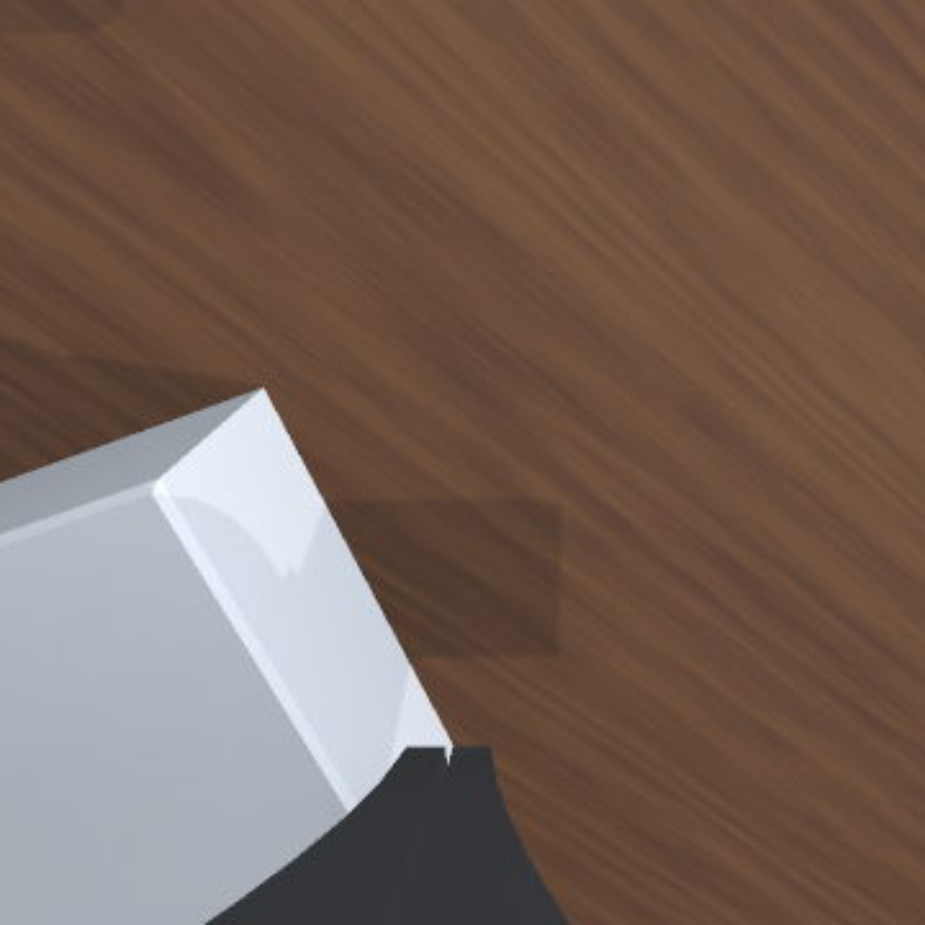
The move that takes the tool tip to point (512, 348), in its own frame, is 6 millimeters to the right, 42 millimeters up and 16 millimeters forward.
